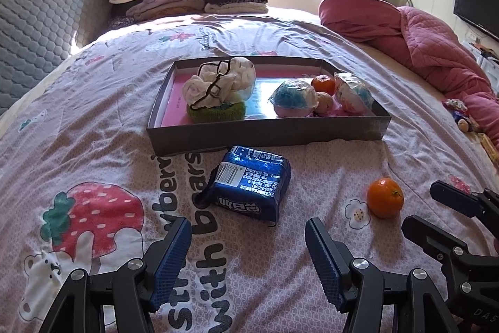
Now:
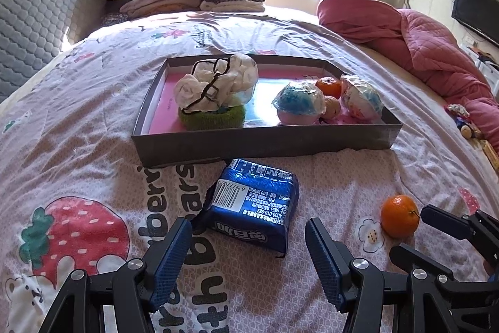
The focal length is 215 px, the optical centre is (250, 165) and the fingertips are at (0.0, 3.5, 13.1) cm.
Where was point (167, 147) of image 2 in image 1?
[177, 138]
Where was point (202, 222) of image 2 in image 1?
[206, 198]
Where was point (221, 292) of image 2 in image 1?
[221, 257]
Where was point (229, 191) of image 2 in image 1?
[229, 171]
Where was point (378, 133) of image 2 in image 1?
[368, 125]
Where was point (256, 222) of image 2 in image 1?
[251, 195]
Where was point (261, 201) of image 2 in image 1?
[256, 178]
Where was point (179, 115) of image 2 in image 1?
[188, 111]
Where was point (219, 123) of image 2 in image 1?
[223, 118]
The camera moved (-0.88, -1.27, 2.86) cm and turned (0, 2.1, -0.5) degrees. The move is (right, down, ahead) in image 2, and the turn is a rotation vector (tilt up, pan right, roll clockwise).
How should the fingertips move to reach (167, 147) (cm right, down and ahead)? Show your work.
Match in image 1: (177, 138)
Lens distortion: too large to triangulate
Estimated depth ≈ 17.3 cm
Right of the camera ≈ -7.1 cm
Down from the camera ≈ -1.5 cm
Offset = (right, down, depth) - fingertips = (-7.1, -1.5, 17.3) - (0.0, 3.5, 13.1) = (-7.1, -5.0, 4.2) cm
Between the fingers? no
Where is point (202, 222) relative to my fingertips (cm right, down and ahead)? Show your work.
Match in image 1: (206, 198)
Lens distortion: too large to triangulate
Estimated depth ≈ 13.4 cm
Right of the camera ≈ -3.1 cm
Down from the camera ≈ 3.7 cm
Offset = (right, down, depth) - fingertips = (-3.1, 3.7, 13.4) - (0.0, 3.5, 13.1) = (-3.1, 0.2, 0.3) cm
Between the fingers? maybe
